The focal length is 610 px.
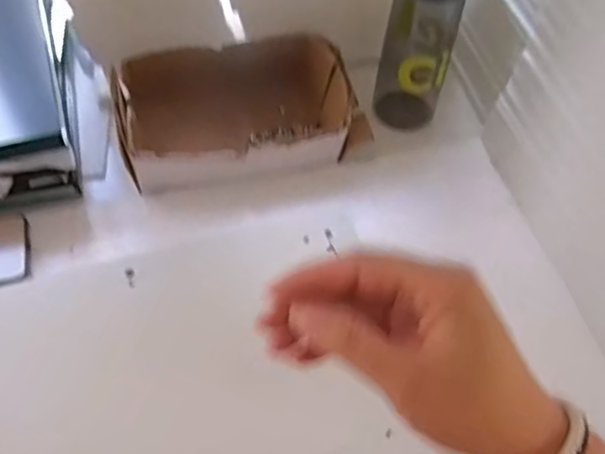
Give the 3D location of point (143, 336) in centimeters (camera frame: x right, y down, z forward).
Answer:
(-13.6, 9.4, 51.5)

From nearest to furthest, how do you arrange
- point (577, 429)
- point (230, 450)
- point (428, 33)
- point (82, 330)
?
point (577, 429)
point (230, 450)
point (82, 330)
point (428, 33)

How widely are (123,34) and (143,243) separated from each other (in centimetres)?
26.0

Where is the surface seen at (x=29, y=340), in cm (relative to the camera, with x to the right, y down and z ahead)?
(-23.1, 9.6, 50.8)

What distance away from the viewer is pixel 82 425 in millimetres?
470

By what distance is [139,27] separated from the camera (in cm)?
69.7

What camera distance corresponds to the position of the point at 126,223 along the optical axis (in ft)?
2.00

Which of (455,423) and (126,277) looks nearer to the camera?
(455,423)

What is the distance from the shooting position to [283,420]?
0.48m

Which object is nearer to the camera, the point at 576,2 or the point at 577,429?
the point at 577,429

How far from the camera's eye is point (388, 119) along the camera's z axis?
74.3 cm

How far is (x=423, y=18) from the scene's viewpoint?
69.9 centimetres

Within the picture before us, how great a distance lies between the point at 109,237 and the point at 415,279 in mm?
412

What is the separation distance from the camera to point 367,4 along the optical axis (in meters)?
0.72

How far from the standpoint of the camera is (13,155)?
57.7 centimetres

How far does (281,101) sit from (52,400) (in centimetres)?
42.3

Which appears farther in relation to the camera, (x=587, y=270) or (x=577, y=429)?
(x=587, y=270)

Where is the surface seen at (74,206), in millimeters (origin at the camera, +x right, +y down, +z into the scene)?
(-237, -21, 631)

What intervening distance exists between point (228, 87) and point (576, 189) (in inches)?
15.67

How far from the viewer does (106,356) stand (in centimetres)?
50.6

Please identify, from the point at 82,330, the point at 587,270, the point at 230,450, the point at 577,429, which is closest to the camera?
the point at 577,429

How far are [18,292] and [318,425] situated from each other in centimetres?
29.3

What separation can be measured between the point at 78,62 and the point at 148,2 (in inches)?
5.23
